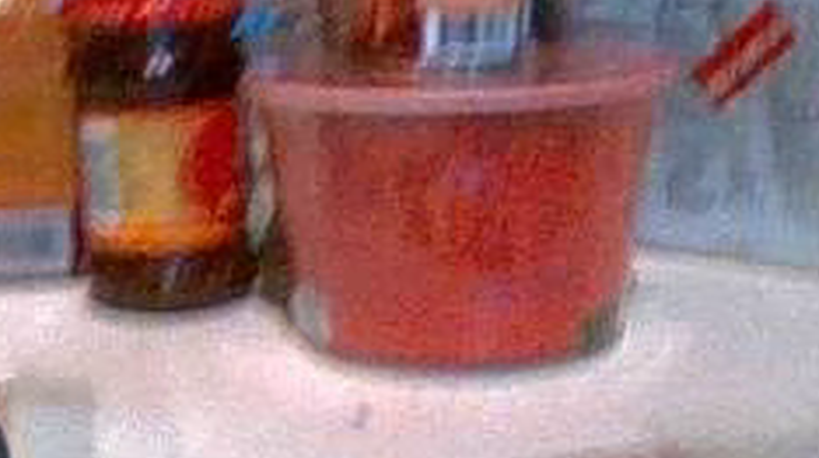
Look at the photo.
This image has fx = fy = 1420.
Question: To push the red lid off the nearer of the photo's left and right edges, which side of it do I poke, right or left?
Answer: right

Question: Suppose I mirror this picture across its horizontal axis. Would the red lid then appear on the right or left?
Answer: left

